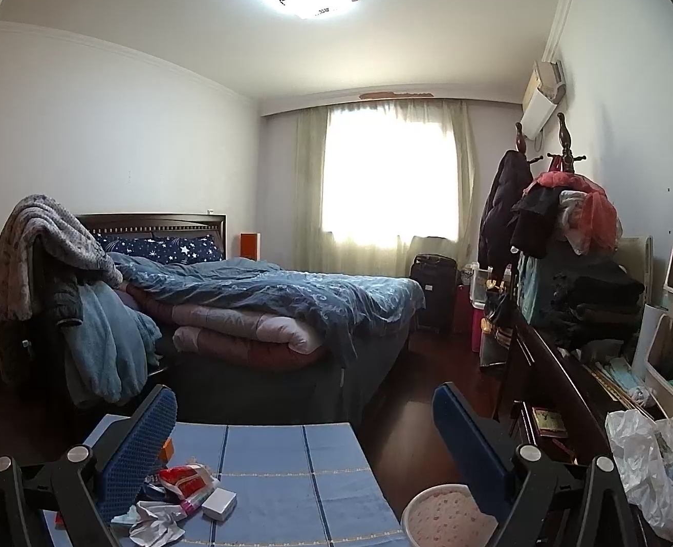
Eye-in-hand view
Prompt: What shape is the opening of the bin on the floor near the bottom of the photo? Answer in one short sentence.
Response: The opening of the bin is round.

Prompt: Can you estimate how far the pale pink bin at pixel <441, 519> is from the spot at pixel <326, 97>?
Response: 3.94 m

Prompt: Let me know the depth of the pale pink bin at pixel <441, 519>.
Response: 0.53 m

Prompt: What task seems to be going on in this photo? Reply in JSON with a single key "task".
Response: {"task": "clearing crumpled wrappers and small items off a cloth-covered table, probably into a bin"}

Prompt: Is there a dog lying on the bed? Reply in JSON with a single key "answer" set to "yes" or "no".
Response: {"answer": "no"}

